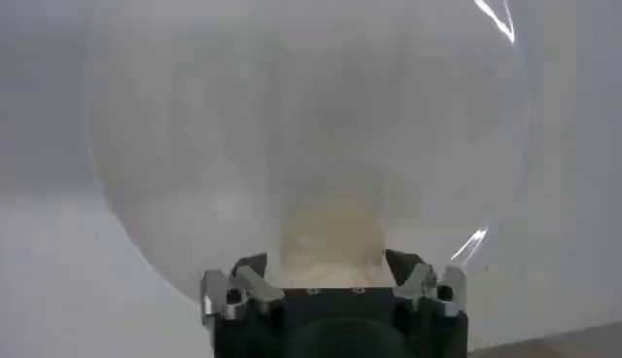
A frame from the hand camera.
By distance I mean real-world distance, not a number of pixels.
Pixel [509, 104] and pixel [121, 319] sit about 13 inches from each other.
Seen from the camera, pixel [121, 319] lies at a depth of 9 inches.
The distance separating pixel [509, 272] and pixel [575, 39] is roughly 9 inches.
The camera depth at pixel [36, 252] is 8 inches.
